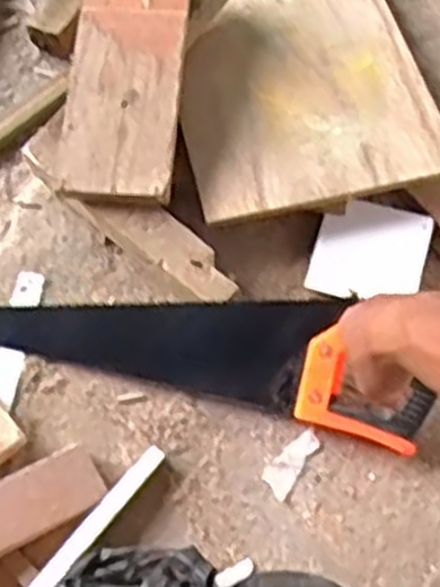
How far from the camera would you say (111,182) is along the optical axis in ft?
2.53

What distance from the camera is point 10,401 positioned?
0.76m

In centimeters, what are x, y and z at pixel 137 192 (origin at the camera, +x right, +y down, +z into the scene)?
(-7.2, -8.8, 76.8)

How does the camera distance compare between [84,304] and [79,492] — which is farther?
[84,304]

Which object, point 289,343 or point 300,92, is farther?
point 300,92

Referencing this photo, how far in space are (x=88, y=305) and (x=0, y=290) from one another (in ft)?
0.29

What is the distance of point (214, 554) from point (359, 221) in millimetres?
315

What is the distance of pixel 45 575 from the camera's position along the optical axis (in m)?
0.68

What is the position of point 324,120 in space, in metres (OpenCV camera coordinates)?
(0.099, -0.164, 0.835)

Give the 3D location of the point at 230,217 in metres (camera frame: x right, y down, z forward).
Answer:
(0.010, -0.068, 0.785)

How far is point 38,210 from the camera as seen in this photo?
0.84m

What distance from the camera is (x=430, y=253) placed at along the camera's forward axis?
0.80 m

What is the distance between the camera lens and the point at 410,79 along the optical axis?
0.85 m

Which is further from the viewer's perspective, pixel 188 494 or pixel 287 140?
pixel 287 140

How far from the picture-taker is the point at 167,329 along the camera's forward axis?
2.503 feet

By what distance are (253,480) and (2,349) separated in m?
0.24

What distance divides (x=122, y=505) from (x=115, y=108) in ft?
1.13

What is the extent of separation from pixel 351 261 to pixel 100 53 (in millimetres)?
297

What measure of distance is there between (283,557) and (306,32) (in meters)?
0.51

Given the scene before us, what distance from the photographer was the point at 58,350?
2.532 feet

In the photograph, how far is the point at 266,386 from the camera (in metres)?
0.75
